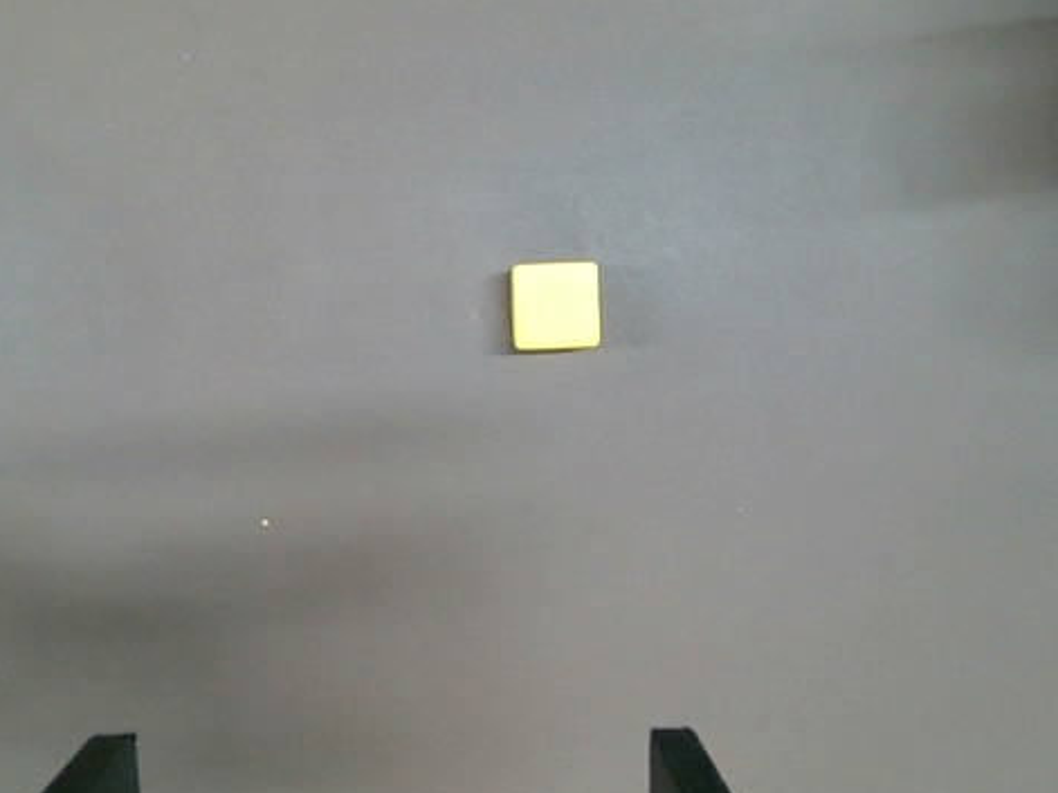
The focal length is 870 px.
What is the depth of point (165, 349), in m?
0.567
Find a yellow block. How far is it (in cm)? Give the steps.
Position in the image: (555, 308)
Opposite edges: (508, 307), (600, 307)
Size in the image = 600 - 508 = 92 px
True size: about 5.3 cm
Distance = focal length * true size / size in the image = 870 * 5.3 / 92 = 50.1 cm
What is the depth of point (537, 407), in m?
0.562
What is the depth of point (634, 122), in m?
0.534
